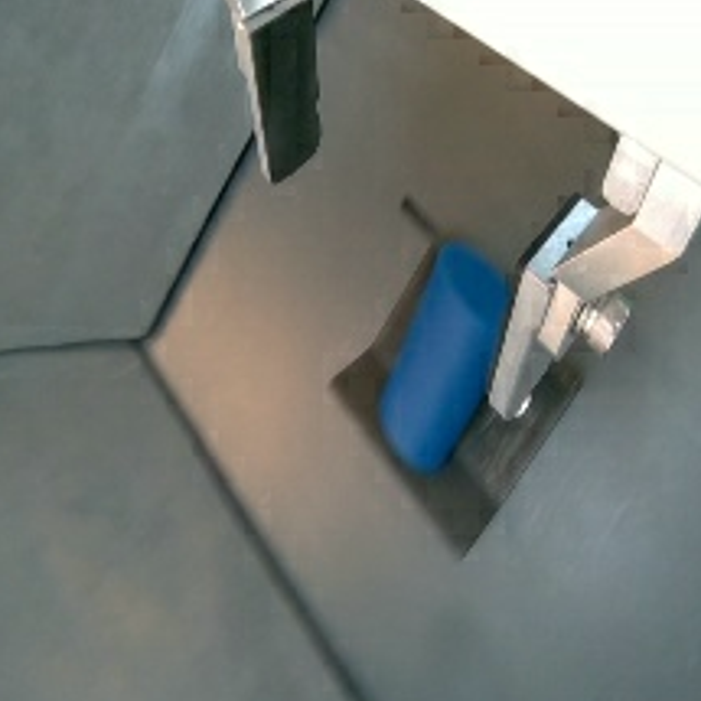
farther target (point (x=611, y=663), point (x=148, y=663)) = point (x=148, y=663)
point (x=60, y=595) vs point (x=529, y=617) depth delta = 4.7 cm
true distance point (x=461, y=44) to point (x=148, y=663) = 38.8 cm
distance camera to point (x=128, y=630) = 35.7 cm
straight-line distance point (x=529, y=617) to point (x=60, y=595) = 32.1 cm
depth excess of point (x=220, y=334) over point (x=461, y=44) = 7.6 cm
